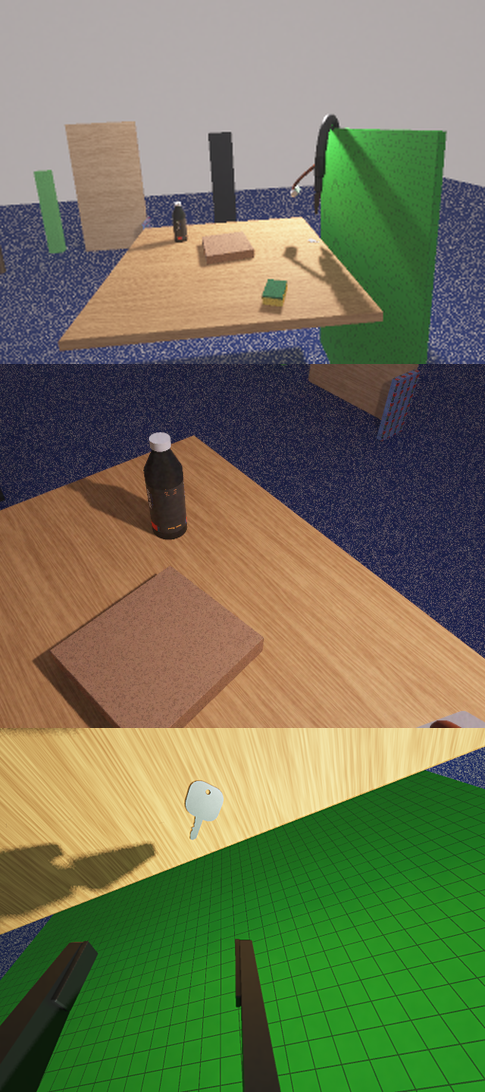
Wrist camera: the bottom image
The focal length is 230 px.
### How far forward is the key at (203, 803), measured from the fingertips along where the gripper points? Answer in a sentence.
To be level with the key at (203, 803), the gripper must still advance 134 millimetres.

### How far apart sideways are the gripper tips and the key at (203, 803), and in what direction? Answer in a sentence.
Relative to the jaws, the side-to-side position of the key at (203, 803) is 6 millimetres to the right.

